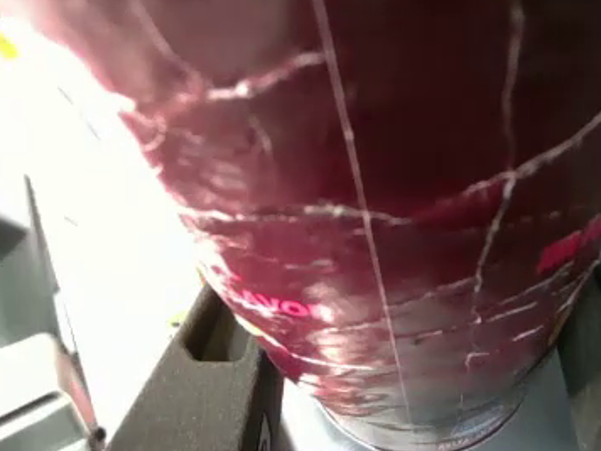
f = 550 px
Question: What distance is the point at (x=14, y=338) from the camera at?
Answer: 44 centimeters

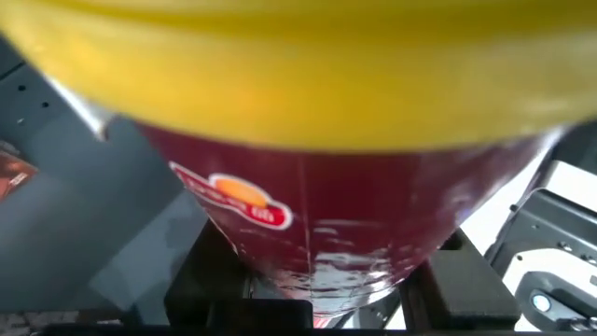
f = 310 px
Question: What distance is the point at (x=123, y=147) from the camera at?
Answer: 27 centimeters

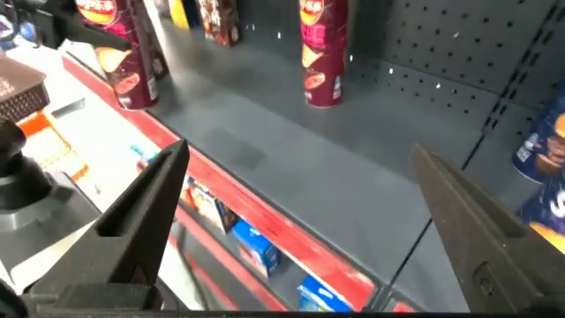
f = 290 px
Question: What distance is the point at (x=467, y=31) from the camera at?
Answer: 37 centimeters

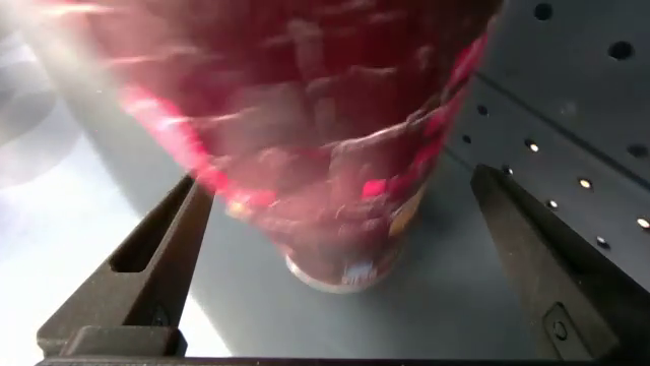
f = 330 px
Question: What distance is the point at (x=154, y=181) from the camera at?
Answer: 21 centimeters

